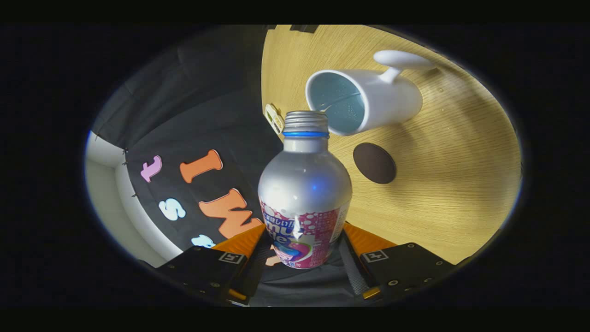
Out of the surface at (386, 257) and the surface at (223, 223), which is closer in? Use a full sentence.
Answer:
Of the surface at (386, 257) and the surface at (223, 223), the shallower in depth is the surface at (386, 257).
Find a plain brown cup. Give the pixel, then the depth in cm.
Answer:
I don't see the plain brown cup anywhere in the frame.
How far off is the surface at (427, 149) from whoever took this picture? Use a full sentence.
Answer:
The camera is separated from the surface at (427, 149) by 11.8 cm.
